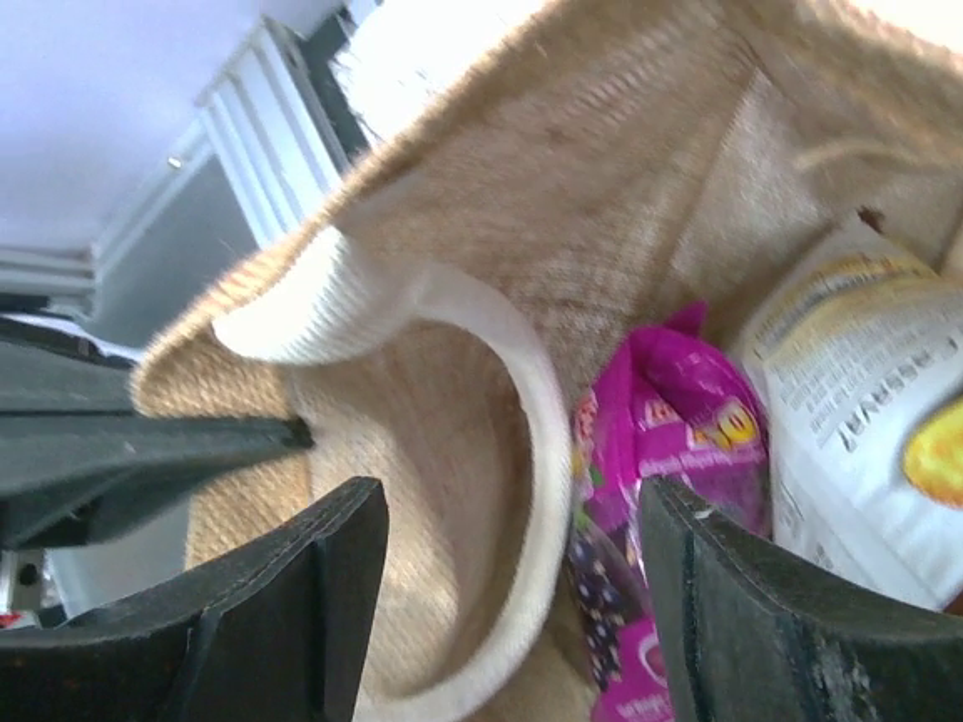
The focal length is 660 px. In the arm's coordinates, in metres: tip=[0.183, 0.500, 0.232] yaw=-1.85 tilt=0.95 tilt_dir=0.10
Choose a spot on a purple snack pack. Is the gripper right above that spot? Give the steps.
Purple snack pack: pixel (671, 410)
Going straight down, the gripper lands at: (633, 457)
Gap right in the image ≈ 0.009 m
Gap up in the image ≈ 0.016 m
Image right, in the arm's axes = (cos(yaw), sin(yaw)) = (cos(-1.85), sin(-1.85)) = (-0.276, -0.961)
Image up, in the arm's axes = (-sin(yaw), cos(yaw)) = (0.961, -0.276)
Move = gap right × image right + gap up × image up = 0.009 × (-0.276, -0.961) + 0.016 × (0.961, -0.276) = (0.013, -0.013) m
Target = tip + move = (0.183, 0.500) + (0.013, -0.013) = (0.196, 0.487) m
Length of the move = √(0.013² + (-0.013)²) = 0.018 m
Lined up (within 0.02 m)? 0.018 < 0.02, so yes
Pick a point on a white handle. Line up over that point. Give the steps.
White handle: pixel (336, 308)
Going straight down, the gripper lands at: (633, 457)
Gap right in the image ≈ -0.010 m
Gap up in the image ≈ 0.037 m
Image right, in the arm's axes = (cos(yaw), sin(yaw)) = (cos(-1.85), sin(-1.85)) = (-0.276, -0.961)
Image up, in the arm's axes = (-sin(yaw), cos(yaw)) = (0.961, -0.276)
Move = gap right × image right + gap up × image up = -0.010 × (-0.276, -0.961) + 0.037 × (0.961, -0.276) = (0.038, -0.001) m
Target = tip + move = (0.183, 0.500) + (0.038, -0.001) = (0.221, 0.499) m
Length of the move = √(0.038² + (-0.001)²) = 0.038 m
Already lined up (within 0.02 m)? 0.038 ≥ 0.02, so no
